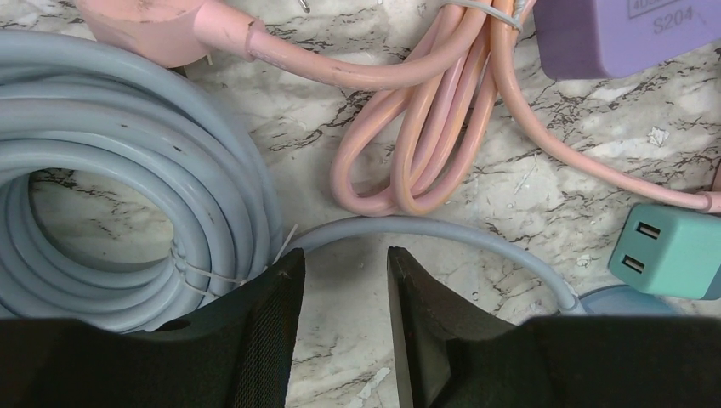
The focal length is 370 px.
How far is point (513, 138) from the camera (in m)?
0.16
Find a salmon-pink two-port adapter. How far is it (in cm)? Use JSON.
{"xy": [171, 30], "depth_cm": 9.8}
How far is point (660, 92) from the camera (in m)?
0.17
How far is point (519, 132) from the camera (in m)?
0.16
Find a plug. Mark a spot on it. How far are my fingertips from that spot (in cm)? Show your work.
Where the fingertips would meet: at (345, 254), depth ≈ 14.9 cm
Plug: at (664, 261), depth ≈ 16.6 cm
Ahead = object depth − fingertip depth = 16.6 − 14.9 = 1.7 cm
Right of the fingertips ≈ 14.4 cm
Down from the fingertips ≈ 0.6 cm
Total distance = √(ahead² + right² + down²) = √(1.7² + 14.4² + 0.6²) = 14.5 cm
